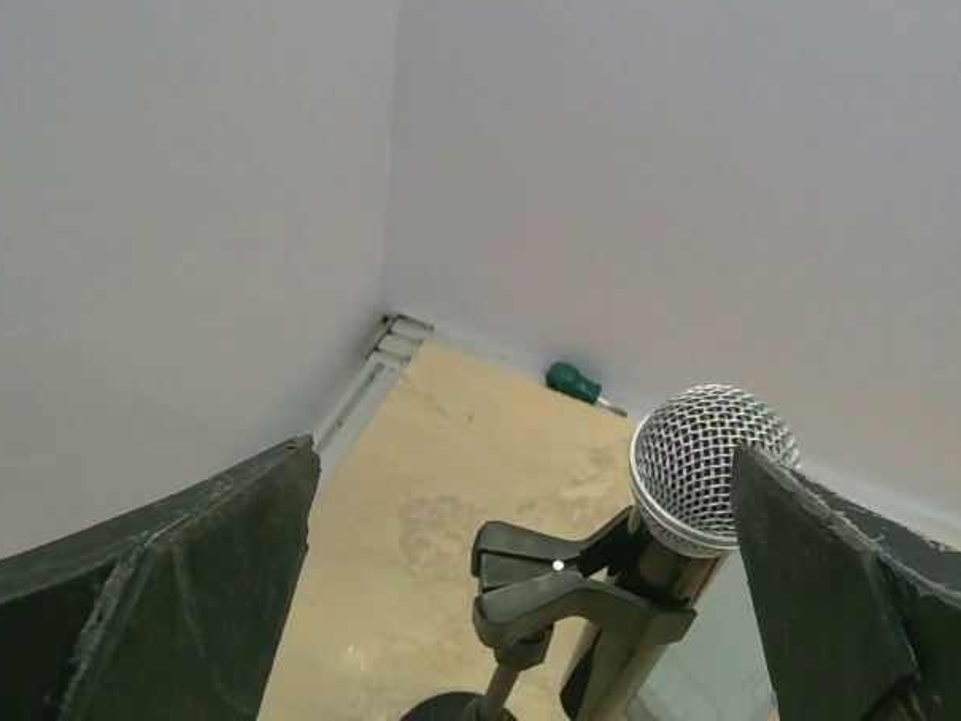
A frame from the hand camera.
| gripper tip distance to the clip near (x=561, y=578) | 0.107 m |
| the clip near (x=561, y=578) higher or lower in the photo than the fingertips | lower |
